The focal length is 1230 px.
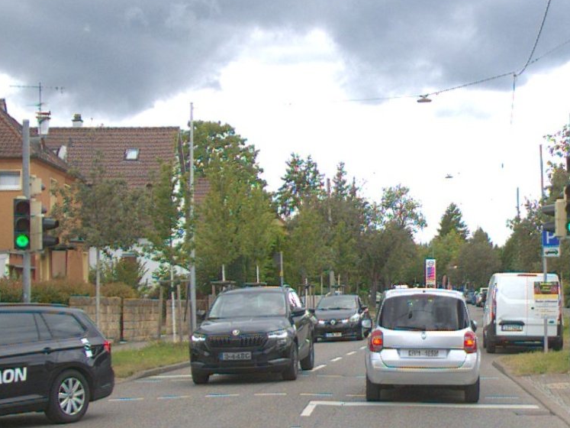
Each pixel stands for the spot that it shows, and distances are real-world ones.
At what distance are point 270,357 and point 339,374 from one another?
8.78ft

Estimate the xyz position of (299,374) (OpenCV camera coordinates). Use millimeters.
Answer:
(259, 2705, 21868)

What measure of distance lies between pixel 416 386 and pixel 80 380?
14.4ft

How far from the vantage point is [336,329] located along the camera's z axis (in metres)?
39.8

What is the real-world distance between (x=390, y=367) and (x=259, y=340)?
502 centimetres

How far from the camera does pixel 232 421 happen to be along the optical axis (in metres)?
15.4

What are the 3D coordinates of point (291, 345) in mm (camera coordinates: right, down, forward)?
(124, 2157, 21487)

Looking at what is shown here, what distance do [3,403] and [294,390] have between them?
6201mm

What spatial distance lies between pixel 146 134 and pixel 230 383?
4978 cm

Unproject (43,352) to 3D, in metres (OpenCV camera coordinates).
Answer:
(-2.92, 1.62, 15.54)

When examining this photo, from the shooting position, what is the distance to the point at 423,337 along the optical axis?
1672 cm

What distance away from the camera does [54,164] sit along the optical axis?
58.0 metres

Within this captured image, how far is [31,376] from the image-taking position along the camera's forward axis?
15.2 metres

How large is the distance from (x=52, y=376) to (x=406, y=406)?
15.8 ft

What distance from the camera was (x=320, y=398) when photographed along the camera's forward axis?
18.4 metres

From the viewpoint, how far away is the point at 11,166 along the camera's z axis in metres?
53.9

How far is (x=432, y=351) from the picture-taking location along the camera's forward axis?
1669cm

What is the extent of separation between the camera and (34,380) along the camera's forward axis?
15.2 m

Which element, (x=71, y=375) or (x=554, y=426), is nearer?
(x=554, y=426)
